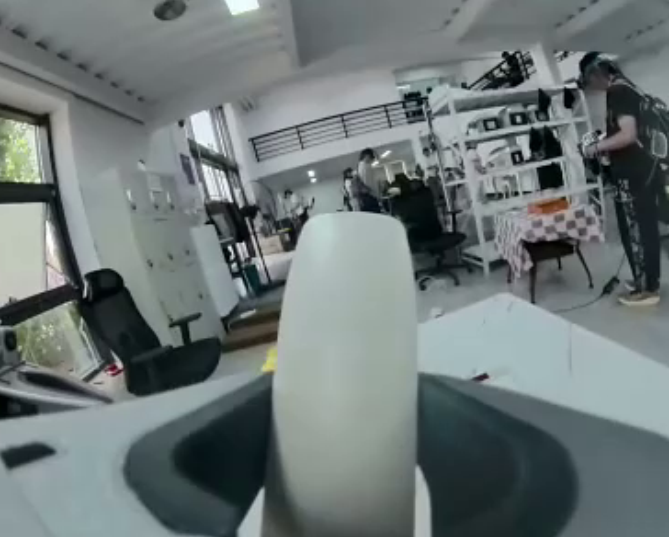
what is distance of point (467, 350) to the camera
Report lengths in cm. 54.5 centimetres or so.
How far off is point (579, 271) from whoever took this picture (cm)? Depth: 198.4 centimetres.
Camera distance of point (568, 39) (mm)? About 2462 millimetres from the camera.
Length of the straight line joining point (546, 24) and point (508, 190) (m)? 3.312 metres
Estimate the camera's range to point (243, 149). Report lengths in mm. Looks like 4395 millimetres.
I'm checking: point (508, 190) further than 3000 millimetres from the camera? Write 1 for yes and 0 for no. 1
